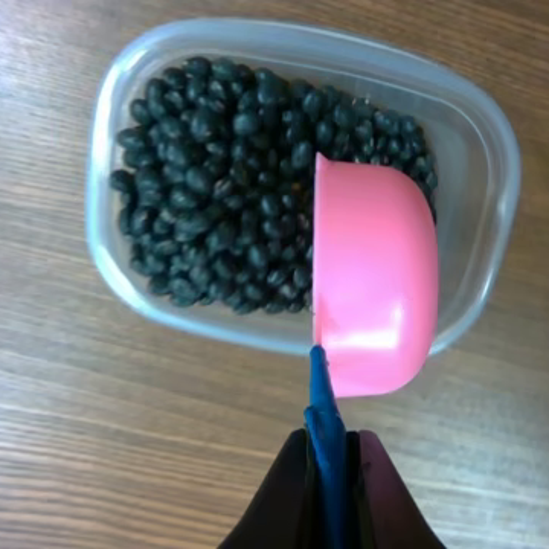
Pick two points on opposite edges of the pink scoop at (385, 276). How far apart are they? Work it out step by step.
True size ≈ 3.1 cm
Edges: (313, 276), (436, 276)
Apparent size = 436 − 313 = 123 px
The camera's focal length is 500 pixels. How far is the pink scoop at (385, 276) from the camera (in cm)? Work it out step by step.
Distance = focal length × true size ÷ apparent size = 500 × 3.1 ÷ 123 = 12.6 cm
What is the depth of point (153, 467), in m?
0.295
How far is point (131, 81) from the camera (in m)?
0.176
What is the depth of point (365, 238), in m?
0.123
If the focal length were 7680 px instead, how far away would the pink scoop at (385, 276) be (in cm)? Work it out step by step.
Distance = focal length × true size ÷ apparent size = 7680 × 3.1 ÷ 123 = 193.6 cm
